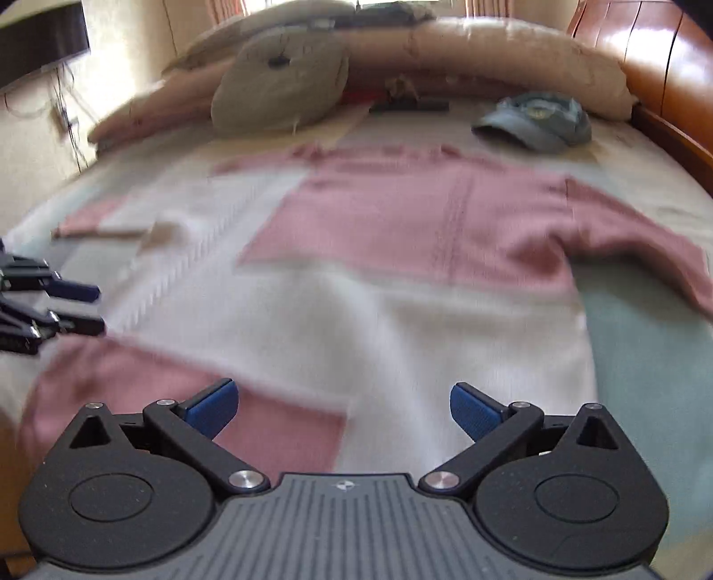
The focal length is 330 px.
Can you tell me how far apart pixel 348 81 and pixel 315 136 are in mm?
292

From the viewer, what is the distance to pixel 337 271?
24.2cm

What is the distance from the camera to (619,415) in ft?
0.443

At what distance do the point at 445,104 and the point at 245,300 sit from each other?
583 mm

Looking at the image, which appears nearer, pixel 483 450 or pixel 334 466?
pixel 483 450

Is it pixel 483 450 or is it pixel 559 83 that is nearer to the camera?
pixel 483 450

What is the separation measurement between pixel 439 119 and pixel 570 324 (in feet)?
1.599

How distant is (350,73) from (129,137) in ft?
3.014

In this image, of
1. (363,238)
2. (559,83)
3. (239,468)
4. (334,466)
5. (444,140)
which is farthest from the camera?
(559,83)

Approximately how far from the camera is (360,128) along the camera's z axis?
513mm

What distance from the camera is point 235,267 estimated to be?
0.886 ft

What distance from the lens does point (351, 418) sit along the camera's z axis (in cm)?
16.4

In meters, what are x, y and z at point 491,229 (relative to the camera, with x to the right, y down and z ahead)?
(0.123, -0.065, 0.256)

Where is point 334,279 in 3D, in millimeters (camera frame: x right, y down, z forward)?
(-7, -20, 237)

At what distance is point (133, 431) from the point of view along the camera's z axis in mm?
75

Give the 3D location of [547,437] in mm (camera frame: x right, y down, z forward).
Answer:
(57, 36, 76)

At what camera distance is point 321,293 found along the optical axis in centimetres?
23.0

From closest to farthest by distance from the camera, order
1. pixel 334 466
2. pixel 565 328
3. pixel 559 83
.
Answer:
pixel 334 466 → pixel 565 328 → pixel 559 83

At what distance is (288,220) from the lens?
0.307m

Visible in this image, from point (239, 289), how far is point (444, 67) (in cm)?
71.3

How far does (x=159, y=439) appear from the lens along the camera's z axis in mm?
72

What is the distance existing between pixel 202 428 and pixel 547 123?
1.899ft
